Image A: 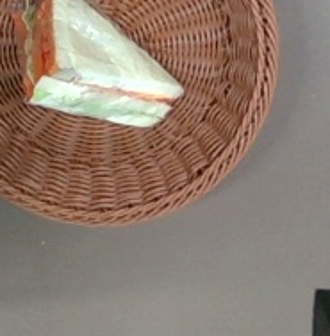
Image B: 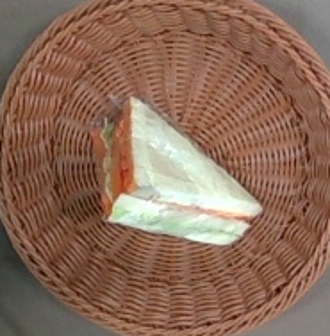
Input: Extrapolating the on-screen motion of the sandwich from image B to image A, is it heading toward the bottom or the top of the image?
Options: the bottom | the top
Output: the top
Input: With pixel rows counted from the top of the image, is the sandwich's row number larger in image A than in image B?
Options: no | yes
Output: no
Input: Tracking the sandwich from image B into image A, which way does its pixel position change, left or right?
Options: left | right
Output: left
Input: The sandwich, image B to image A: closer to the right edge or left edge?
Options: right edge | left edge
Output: left edge
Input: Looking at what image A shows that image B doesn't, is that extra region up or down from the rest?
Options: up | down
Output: down
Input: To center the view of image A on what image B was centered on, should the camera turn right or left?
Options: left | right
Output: left
